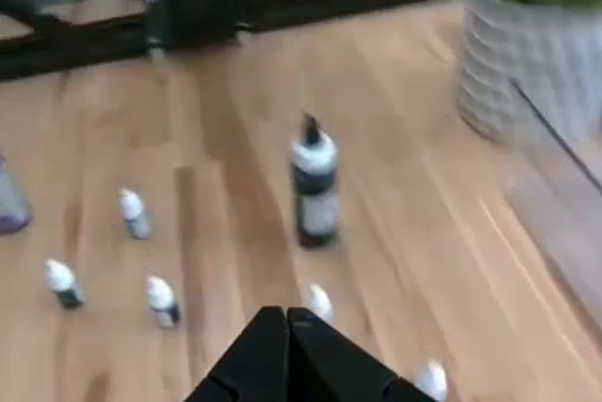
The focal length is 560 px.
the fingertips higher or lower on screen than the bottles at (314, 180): Lower
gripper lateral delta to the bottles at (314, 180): Right by 1.9 in
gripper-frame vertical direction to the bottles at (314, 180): Down
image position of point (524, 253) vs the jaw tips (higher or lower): Higher
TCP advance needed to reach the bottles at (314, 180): 11.2 in
